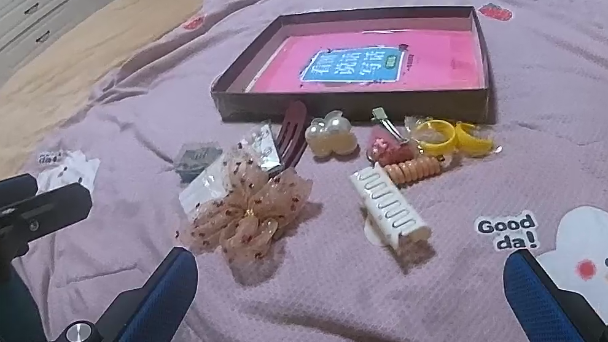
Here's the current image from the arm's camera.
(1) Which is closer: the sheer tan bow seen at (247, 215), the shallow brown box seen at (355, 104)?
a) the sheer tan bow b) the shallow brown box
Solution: a
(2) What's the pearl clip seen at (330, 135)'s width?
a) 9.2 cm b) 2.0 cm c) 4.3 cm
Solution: c
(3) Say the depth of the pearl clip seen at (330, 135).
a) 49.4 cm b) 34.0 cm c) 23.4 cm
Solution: b
